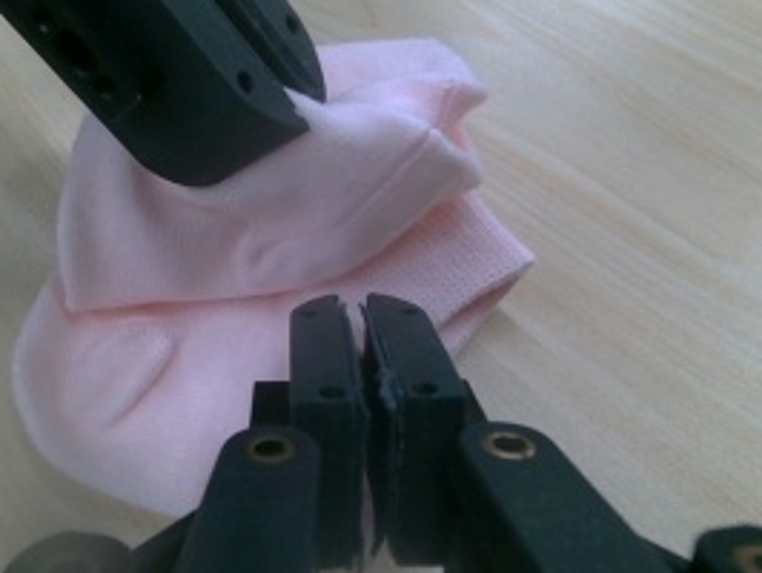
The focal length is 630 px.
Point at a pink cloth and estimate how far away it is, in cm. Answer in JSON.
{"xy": [353, 219], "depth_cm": 9.6}
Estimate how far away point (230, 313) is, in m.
0.109
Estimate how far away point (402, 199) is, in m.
0.092
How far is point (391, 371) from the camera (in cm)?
7.4
